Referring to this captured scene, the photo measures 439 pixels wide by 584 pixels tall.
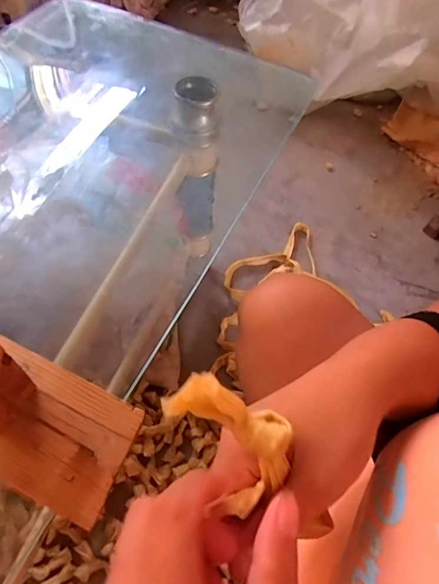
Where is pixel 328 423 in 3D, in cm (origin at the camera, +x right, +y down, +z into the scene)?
(5.7, 6.9, 21.9)

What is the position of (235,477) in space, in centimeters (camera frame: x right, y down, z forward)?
(0.8, 9.6, 21.7)

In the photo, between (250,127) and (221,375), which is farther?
(250,127)

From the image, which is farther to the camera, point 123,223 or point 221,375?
point 221,375

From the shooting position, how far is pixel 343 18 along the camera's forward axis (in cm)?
108.8

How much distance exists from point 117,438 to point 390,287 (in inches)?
33.58

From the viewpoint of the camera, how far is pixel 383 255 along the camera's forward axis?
1.06 meters

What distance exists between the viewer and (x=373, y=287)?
3.300 feet

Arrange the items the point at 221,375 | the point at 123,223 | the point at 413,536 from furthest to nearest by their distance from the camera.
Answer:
1. the point at 221,375
2. the point at 123,223
3. the point at 413,536

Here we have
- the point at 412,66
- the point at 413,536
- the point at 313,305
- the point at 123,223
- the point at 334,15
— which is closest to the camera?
the point at 413,536

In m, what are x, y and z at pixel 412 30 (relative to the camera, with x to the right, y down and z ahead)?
(0.435, -0.591, 0.947)

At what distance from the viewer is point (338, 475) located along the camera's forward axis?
21.4 cm

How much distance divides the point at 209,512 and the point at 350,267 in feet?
2.94

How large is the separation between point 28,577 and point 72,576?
65 millimetres

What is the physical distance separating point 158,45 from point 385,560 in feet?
2.35

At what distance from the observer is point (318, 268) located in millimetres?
1003

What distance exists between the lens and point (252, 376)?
0.43 m

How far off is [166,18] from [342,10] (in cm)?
75.2

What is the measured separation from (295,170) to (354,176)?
16.6 cm

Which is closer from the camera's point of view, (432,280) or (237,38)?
(432,280)

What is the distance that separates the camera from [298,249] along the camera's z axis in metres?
1.04

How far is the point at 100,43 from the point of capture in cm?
65.7

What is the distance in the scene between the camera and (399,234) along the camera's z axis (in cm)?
109.6
